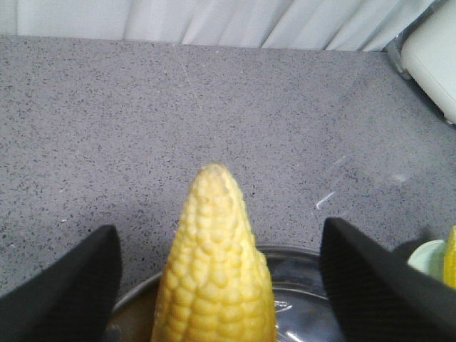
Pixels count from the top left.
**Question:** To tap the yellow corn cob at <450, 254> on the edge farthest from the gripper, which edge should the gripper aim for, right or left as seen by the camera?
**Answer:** right

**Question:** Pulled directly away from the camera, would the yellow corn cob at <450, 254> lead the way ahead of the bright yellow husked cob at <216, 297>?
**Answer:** yes

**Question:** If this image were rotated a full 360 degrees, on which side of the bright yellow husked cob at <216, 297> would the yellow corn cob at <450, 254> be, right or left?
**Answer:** right

